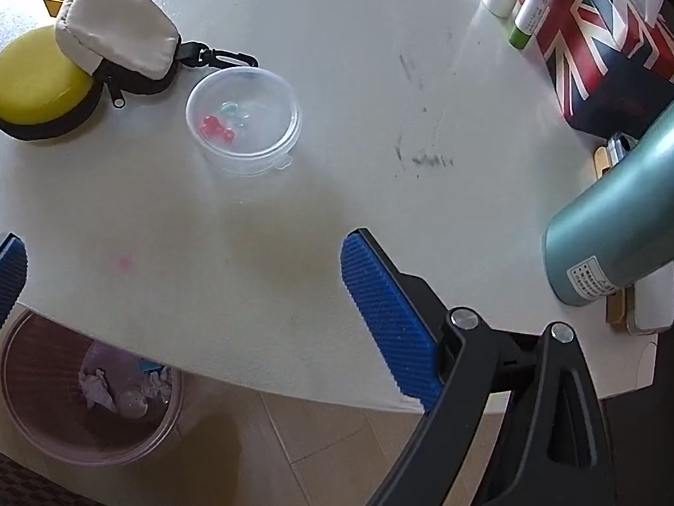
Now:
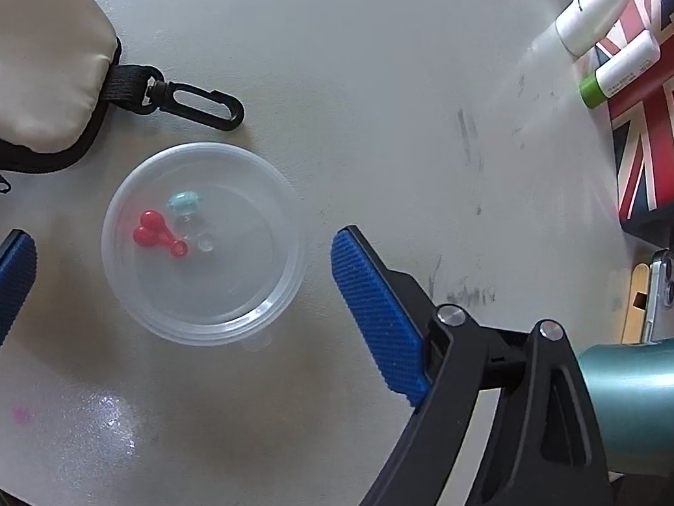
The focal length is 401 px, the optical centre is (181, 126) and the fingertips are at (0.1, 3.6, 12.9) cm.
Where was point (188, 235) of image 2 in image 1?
[232, 124]
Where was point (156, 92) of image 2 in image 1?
[206, 55]
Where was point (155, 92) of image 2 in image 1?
[205, 56]
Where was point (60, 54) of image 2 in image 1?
[148, 35]
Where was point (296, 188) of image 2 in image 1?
[294, 87]
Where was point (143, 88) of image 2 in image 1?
[197, 54]
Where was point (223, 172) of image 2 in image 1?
[250, 84]
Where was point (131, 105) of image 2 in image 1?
[191, 62]
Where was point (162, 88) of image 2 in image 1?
[209, 53]
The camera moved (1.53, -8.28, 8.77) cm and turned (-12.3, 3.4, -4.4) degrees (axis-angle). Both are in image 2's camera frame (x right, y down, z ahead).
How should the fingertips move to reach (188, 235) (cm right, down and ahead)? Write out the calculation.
In image 1: (232, 124)
Lens distortion: small
Corrected for the turn = (232, 124) rotated by (12.3, -3.4, 4.4) degrees = (212, 40)
Disparity in y = 40 - 235 = -195 px
Pixels from centre = 40 - 126 = -86 px
Depth = (focal length × move down - pixels from centre × move ahead) / disparity = (401 × (-8.28) - (-86) × 8.77) / (-195) = (-3320.28 - (-754.22)) / (-195) = -2566.06 / (-195) = 13.2 cm
Right of the camera = (x - centre x) × depth / focal length = (188 - 181) × 13.2 / 401 = 0.2 cm
Down from the camera = (y - centre y) × depth / focal length = (235 - 126) × 13.2 / 401 = 3.6 cm
From the fingertips = (right, down, depth) - fingertips = (0.2, 3.6, 13.2) - (0.1, 3.6, 12.9) = (0.1, 0.0, 0.3) cm
Between the fingers? yes
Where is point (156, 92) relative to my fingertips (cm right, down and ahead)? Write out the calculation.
In image 1: (206, 55)
Lens distortion: small
Corrected for the turn = (206, 55) rotated by (12.3, -3.4, 4.4) degrees = (192, -37)
Disparity in y = -37 - 92 = -129 px
Pixels from centre = -37 - 126 = -163 px
Depth = (focal length × move down - pixels from centre × move ahead) / disparity = (401 × (-8.28) - (-163) × 8.77) / (-129) = (-3320.28 - (-1429.51)) / (-129) = -1890.77 / (-129) = 14.7 cm
Right of the camera = (x - centre x) × depth / focal length = (156 - 181) × 14.7 / 401 = -0.9 cm
Down from the camera = (y - centre y) × depth / focal length = (92 - 126) × 14.7 / 401 = -1.2 cm
From the fingertips = (right, down, depth) - fingertips = (-0.9, -1.2, 14.7) - (0.1, 3.6, 12.9) = (-1.0, -4.8, 1.8) cm
Between the fingers? no
